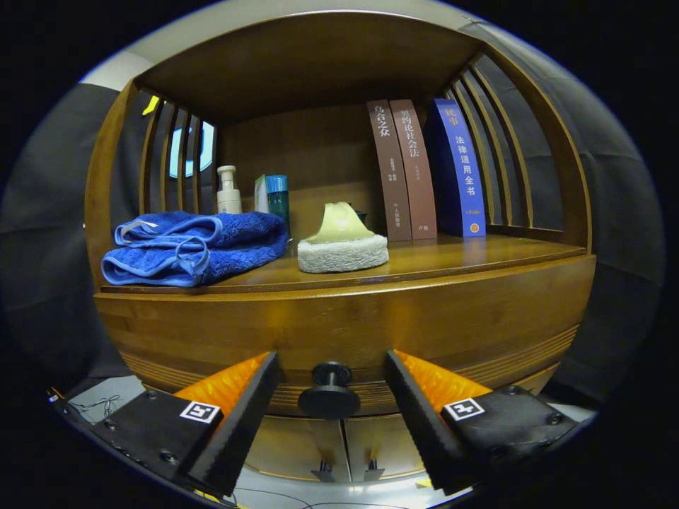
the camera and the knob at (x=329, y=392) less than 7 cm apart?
No

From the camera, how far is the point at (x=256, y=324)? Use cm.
13.3 cm

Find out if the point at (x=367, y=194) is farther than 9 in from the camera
Yes

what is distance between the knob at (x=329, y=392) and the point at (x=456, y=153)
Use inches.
14.1 in

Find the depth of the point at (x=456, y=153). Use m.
0.279 m

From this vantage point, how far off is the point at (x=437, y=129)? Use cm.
30.3 cm

